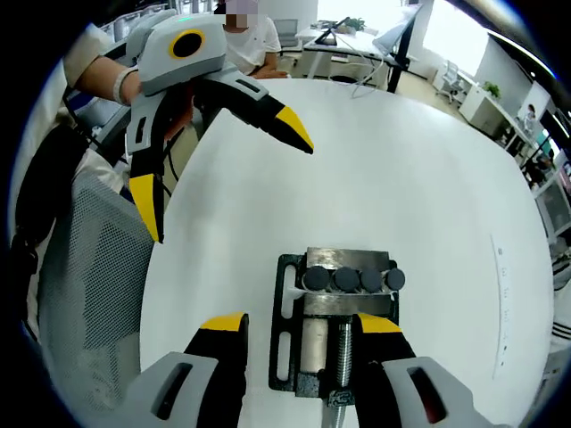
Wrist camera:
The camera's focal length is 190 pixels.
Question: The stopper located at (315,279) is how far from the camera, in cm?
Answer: 13.3 cm

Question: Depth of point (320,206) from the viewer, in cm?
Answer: 22.7 cm

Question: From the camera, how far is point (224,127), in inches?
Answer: 12.0 in

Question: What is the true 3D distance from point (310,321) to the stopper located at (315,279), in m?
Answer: 0.045 m

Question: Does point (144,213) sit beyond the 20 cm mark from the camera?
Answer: No

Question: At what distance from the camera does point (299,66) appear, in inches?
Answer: 80.4 in

